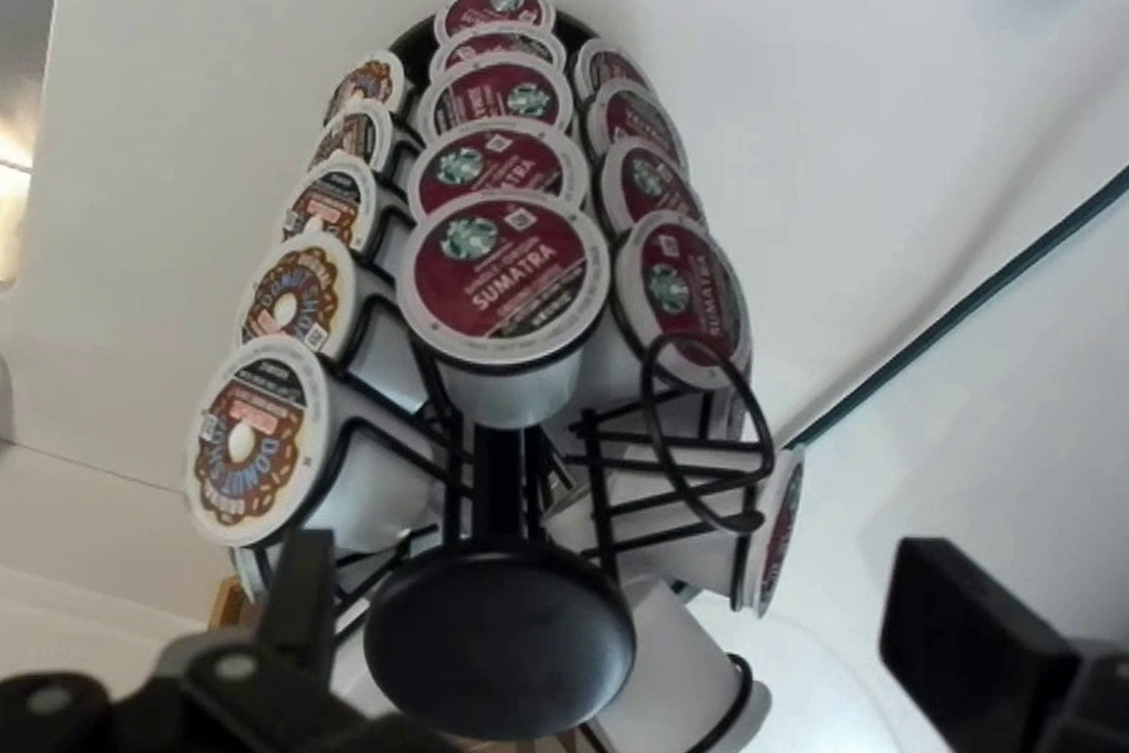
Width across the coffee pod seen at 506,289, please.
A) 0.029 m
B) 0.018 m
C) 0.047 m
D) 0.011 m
C
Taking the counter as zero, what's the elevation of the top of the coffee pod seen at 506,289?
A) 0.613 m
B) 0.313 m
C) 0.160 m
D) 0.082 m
B
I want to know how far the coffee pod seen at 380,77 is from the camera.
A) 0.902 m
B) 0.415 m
B
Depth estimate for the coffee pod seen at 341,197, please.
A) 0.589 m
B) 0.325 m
B
